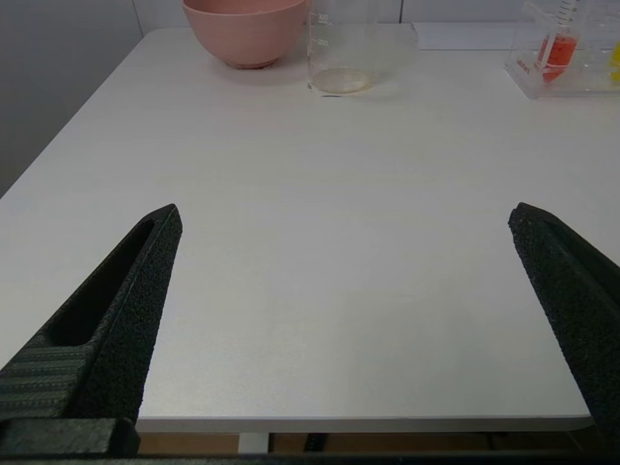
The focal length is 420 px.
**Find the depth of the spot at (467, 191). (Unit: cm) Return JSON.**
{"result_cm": 33}

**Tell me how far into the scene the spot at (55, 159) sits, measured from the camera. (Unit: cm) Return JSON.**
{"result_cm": 39}

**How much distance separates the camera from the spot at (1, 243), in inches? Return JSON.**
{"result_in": 12}

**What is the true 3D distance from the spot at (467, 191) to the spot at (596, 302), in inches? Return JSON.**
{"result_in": 10}

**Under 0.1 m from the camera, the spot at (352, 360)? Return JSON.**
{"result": false}

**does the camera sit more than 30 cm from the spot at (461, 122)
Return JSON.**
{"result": true}

